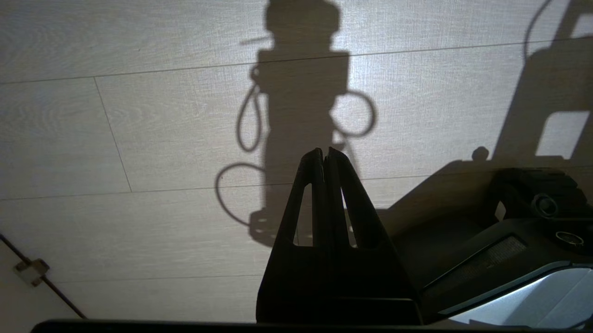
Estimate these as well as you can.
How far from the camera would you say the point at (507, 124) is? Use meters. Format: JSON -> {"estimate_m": 0.460}
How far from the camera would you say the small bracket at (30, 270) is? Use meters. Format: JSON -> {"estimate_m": 0.579}
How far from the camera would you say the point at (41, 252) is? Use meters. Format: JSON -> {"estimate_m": 0.599}
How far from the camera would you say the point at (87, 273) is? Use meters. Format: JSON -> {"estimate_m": 0.617}
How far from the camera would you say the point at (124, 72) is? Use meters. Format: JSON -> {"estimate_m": 0.446}
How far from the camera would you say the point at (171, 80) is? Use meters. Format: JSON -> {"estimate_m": 0.449}
